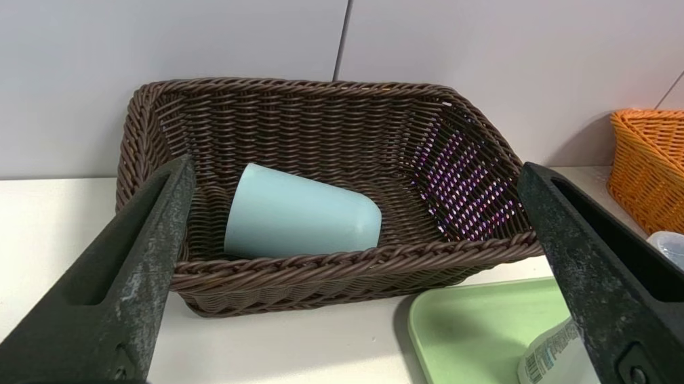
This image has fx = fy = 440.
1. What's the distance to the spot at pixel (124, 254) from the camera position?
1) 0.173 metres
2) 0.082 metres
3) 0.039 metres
2)
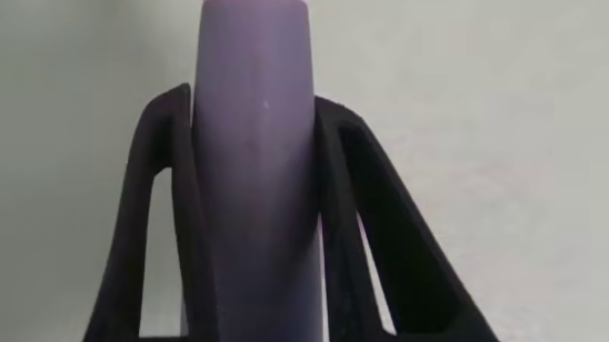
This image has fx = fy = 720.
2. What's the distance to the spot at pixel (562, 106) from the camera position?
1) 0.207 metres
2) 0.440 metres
1)
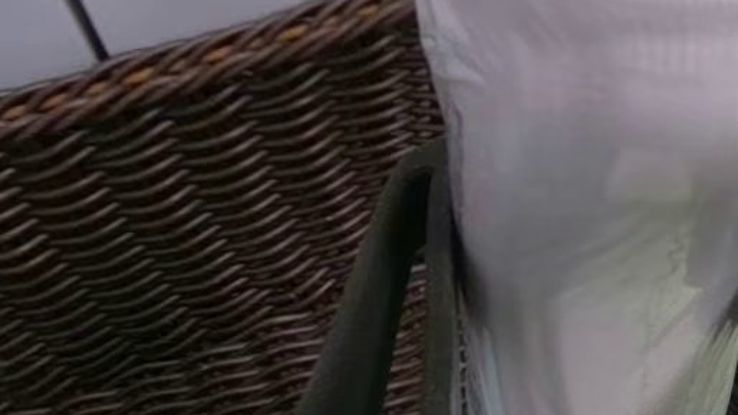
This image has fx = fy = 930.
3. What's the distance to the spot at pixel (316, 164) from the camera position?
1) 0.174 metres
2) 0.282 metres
2)
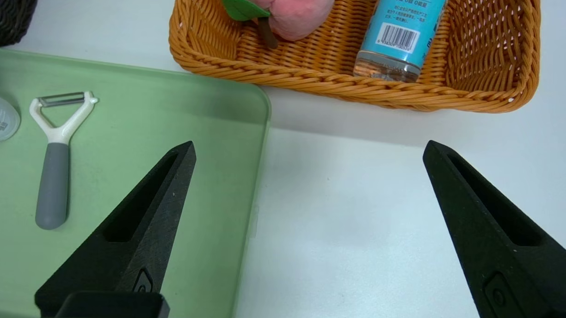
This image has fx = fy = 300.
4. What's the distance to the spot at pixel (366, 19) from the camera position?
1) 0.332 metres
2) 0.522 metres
1)
